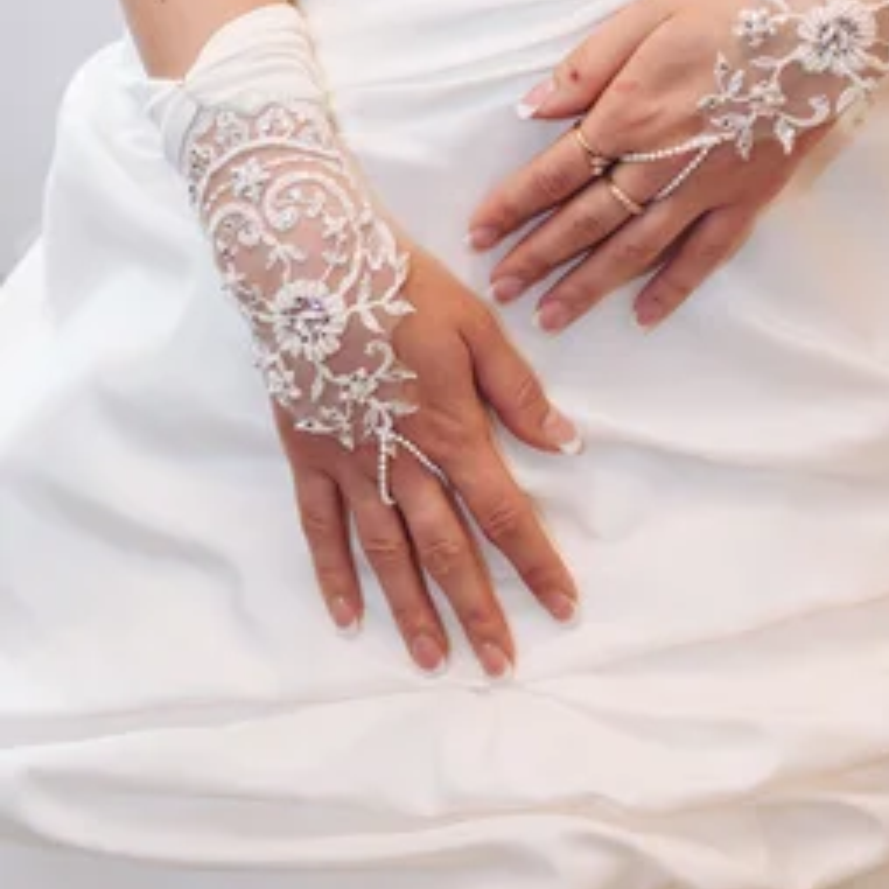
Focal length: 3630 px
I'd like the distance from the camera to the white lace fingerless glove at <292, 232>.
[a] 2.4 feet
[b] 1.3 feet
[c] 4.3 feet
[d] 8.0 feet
c
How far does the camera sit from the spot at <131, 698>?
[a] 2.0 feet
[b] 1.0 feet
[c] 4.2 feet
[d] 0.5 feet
c
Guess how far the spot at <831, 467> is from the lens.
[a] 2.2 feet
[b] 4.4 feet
b
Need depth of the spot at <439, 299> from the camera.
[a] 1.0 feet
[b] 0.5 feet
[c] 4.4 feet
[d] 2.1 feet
c
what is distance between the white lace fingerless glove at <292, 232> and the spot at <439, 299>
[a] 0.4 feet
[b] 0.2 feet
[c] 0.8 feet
b
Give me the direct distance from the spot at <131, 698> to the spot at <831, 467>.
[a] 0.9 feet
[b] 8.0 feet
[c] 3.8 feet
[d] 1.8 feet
a
